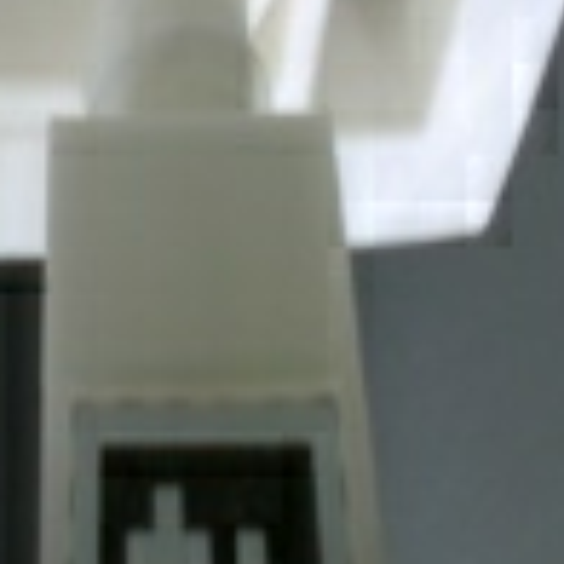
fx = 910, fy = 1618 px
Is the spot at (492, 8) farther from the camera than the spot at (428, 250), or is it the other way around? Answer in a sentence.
Of the spot at (492, 8) and the spot at (428, 250), the more distant from the viewpoint is the spot at (428, 250).
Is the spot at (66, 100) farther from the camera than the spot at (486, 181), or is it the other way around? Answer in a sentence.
Of the spot at (66, 100) and the spot at (486, 181), the more distant from the viewpoint is the spot at (486, 181).
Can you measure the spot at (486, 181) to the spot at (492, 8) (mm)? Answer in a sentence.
A string stretched from the spot at (486, 181) to the spot at (492, 8) would measure 28mm.
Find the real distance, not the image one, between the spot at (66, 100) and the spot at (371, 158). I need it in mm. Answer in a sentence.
The estimated distance from the spot at (371, 158) to the spot at (66, 100) is 60mm.
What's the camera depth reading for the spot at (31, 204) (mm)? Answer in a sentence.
The estimated depth of the spot at (31, 204) from the camera is 174mm.
